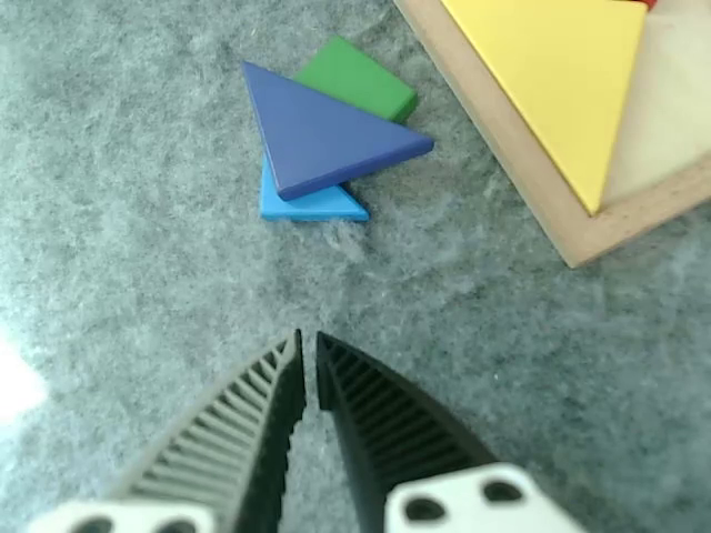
[INFO] Distance (the dark blue triangle at (x=328, y=140), the spot at pixel (x=473, y=370)): 76 millimeters
[INFO] camera-to-spot at pixel (x=160, y=265) distance: 165 millimeters
[INFO] the dark blue triangle at (x=328, y=140) vs the spot at pixel (x=130, y=60) nearer: The dark blue triangle at (x=328, y=140)
[INFO] camera depth of the spot at pixel (x=473, y=370): 142 millimeters
